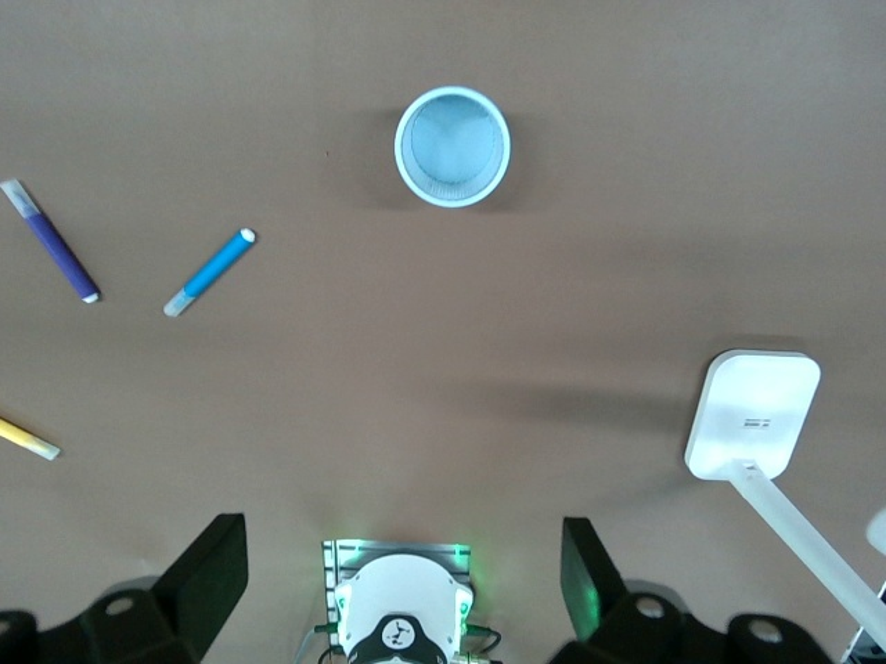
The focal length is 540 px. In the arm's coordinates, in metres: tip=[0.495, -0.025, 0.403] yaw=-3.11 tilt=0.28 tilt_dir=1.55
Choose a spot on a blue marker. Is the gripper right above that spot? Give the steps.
Blue marker: at (241, 242)
Where the gripper would land: (437, 237)
Offset right in the picture ≈ -0.196 m
Offset up in the picture ≈ -0.002 m
Picture right, in the arm's axes = (cos(yaw), sin(yaw)) = (cos(-3.11), sin(-3.11)) = (-1.000, -0.032)
Picture up, in the arm's axes = (-sin(yaw), cos(yaw)) = (0.032, -1.000)
Move = offset right × picture right + offset up × picture up = -0.196 × (-1.000, -0.032) + (-0.002) × (0.032, -1.000) = (0.196, 0.008) m
Target = tip + move = (0.495, -0.025) + (0.196, 0.008) = (0.691, -0.017) m
Distance to move = √(0.196² + 0.008²) = 0.196 m
Lined up (within 0.02 m)? 0.196 ≥ 0.02, so no
